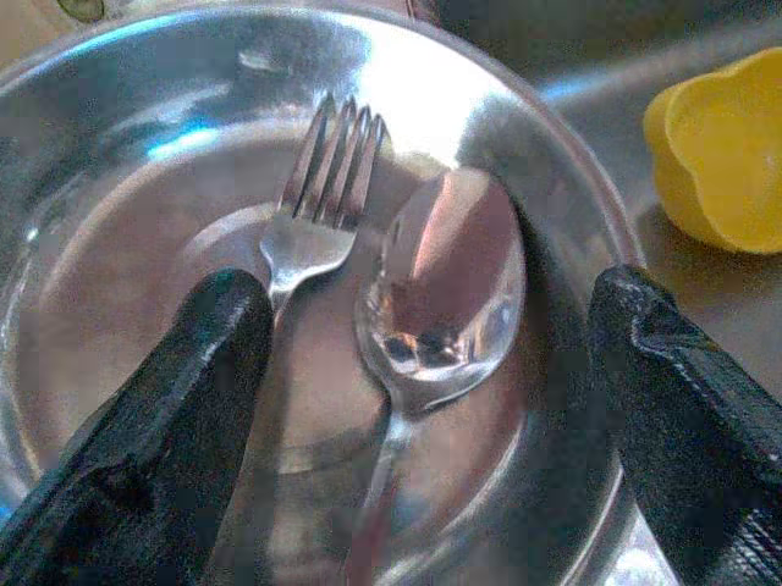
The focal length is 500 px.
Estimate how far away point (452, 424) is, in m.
0.116
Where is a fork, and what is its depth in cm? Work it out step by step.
Position in the image: (308, 238)
Edge pixels: (280, 195), (356, 229)
Apparent size = √((356 − 280)² + (229 − 195)²) = 83 px
True size ≈ 2.3 cm
Depth = focal length × true size / apparent size = 500 × 2.3 / 83 = 13.9 cm
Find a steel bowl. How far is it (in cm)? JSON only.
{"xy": [150, 133], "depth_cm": 13.9}
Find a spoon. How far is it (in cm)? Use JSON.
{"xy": [438, 311], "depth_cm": 11.8}
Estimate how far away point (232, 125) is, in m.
0.143
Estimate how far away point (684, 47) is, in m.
0.352
